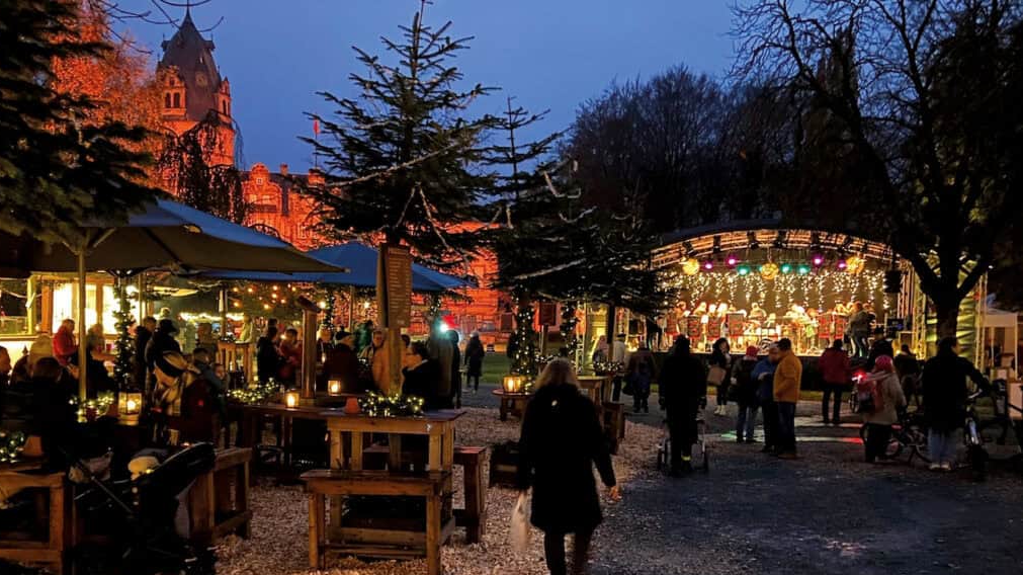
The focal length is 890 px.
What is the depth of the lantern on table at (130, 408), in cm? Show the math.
Edges: (130, 391), (130, 425)
Physical span ≈ 32.8 cm
Apparent span = 425 − 391 = 34 px
Depth = focal length × physical span ÷ apparent span = 890 × 32.8 ÷ 34 = 858.6 cm
